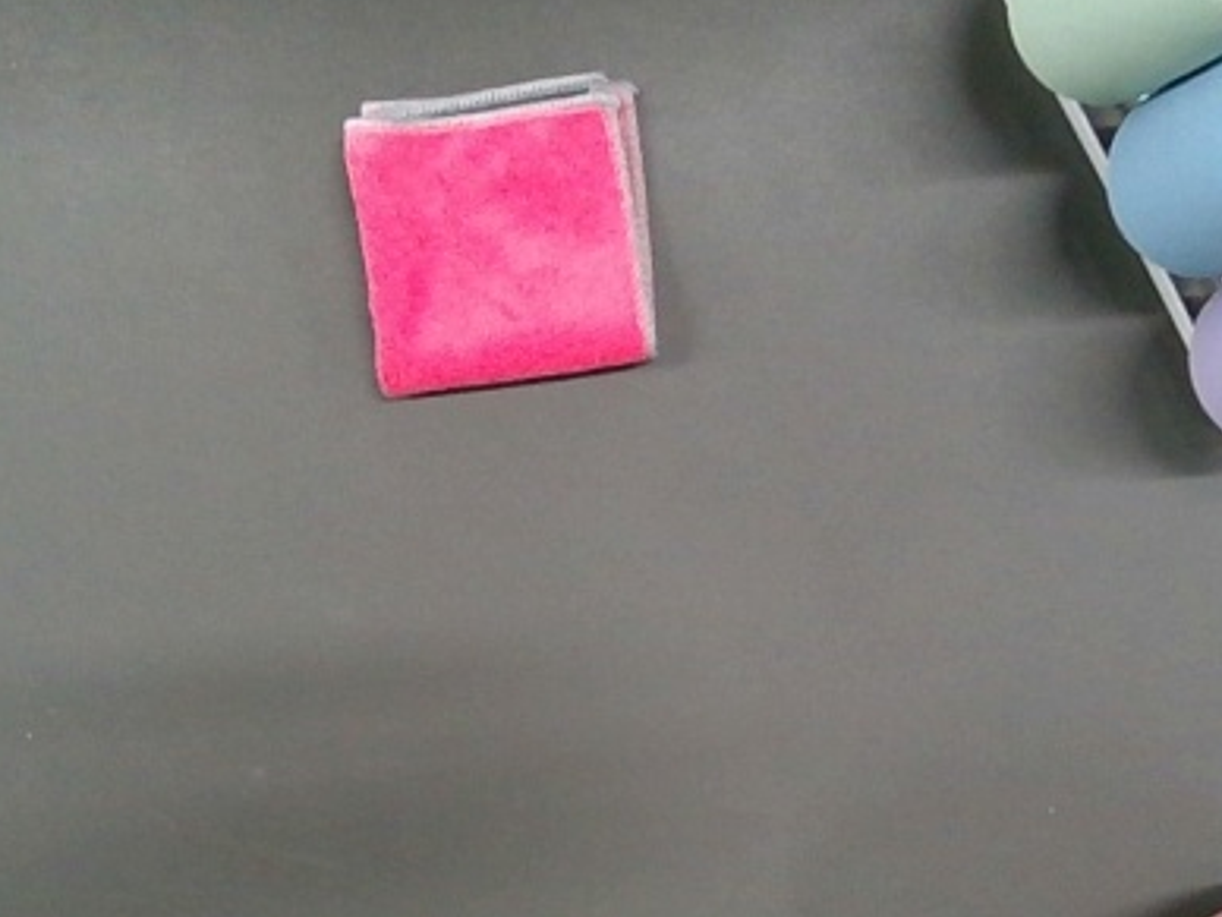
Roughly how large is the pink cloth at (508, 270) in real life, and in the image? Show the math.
Actual size ~ 12.1 cm
Opposite edges: (486, 93), (523, 380)
Size in the image = sqrt((523 - 486)**2 + (380 - 93)**2) = 289 px
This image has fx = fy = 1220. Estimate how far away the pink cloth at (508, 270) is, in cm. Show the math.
Depth = focal length * actual size / size in the image = 1220 * 12.1 / 289 = 51.1 cm
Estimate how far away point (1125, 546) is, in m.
0.56
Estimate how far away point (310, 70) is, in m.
0.52
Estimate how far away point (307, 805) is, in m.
0.59
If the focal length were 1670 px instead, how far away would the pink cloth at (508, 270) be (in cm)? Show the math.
Depth = focal length * actual size / size in the image = 1670 * 12.1 / 289 = 69.9 cm
